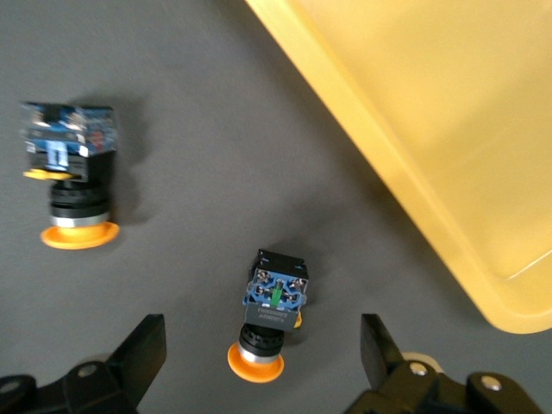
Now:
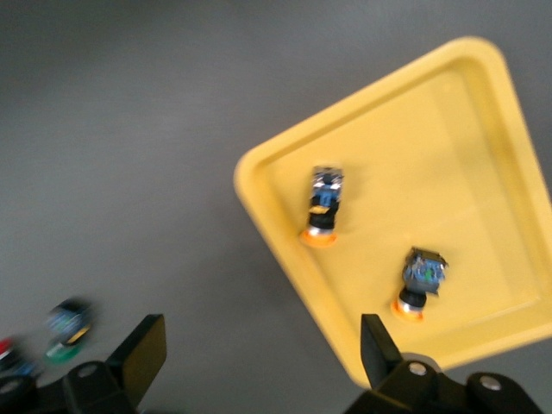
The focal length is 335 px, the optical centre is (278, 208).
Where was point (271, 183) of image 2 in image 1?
out of view
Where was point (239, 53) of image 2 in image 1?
out of view
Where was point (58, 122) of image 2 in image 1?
out of view
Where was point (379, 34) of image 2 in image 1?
out of view
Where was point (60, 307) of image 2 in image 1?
out of view
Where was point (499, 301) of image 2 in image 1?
out of view
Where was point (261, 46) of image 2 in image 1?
out of view
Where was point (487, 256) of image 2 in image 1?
out of view
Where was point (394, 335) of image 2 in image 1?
[543, 228]
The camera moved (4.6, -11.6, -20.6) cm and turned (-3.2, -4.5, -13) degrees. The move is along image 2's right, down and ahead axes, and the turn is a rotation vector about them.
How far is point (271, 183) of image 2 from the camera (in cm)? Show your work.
In image 1: out of view, so can't triangulate
Depth: about 36.7 cm
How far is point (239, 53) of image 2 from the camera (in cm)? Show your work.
In image 1: out of view, so can't triangulate
Depth: about 33.0 cm
